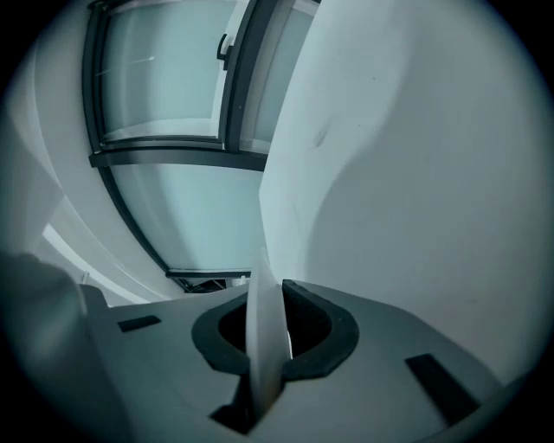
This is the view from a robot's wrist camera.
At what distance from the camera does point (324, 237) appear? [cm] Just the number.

13.2

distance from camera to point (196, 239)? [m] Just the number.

1.080

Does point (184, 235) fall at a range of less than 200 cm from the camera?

Yes.

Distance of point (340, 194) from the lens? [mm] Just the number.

111

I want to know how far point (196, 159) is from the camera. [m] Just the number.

0.537

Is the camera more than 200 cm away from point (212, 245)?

No.

